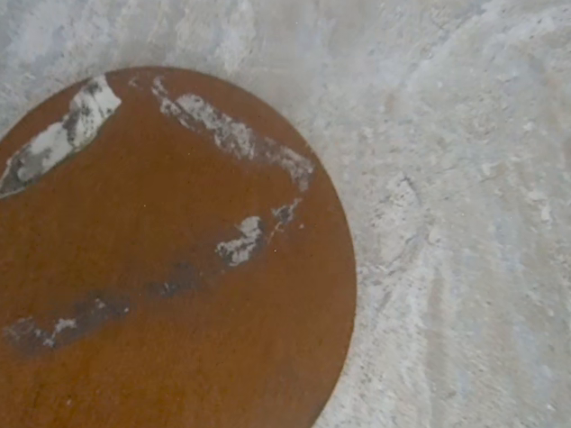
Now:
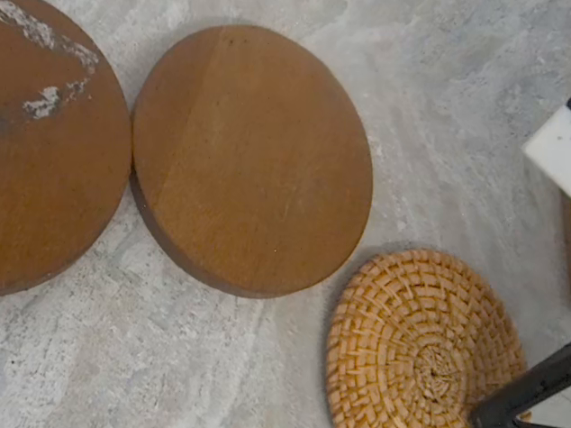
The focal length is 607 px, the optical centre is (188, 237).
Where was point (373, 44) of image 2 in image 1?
[541, 39]
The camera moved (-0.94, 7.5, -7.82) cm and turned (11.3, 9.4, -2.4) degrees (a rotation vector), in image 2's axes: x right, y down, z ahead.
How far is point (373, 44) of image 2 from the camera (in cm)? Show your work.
Same point in image 1: (541, 39)
Lens distortion: small, but non-square pixels can throw off triangulation
Depth by eye ≈ 30.0 cm
